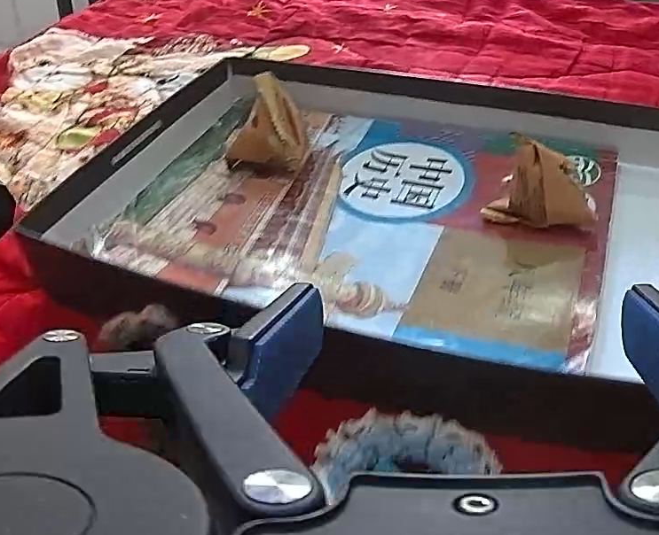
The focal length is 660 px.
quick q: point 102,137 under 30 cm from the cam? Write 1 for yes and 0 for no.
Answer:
0
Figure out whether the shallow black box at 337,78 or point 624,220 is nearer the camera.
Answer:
point 624,220
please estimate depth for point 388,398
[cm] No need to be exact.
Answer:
~26 cm
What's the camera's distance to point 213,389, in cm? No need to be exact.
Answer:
~8 cm
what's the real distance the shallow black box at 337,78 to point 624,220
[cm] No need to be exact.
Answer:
~21 cm
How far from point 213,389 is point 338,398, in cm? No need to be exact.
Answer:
~19 cm
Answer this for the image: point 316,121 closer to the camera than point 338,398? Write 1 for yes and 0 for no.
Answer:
0
